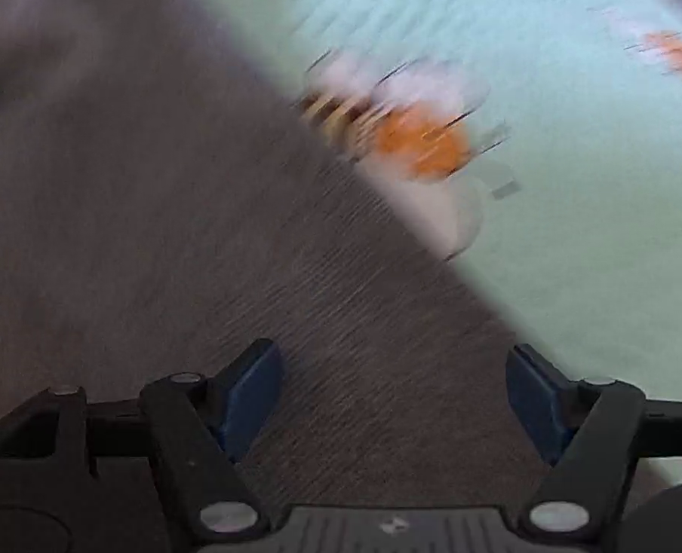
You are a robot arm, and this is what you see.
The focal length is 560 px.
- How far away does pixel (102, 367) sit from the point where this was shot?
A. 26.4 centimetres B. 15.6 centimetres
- B
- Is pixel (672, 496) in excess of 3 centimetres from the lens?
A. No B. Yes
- B
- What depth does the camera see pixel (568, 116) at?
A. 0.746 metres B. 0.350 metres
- B
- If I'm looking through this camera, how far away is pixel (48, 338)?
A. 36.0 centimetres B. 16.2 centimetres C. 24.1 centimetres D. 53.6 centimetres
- B
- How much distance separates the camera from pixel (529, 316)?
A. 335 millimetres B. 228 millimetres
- B
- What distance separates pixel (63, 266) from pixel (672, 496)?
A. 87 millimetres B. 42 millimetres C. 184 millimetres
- C
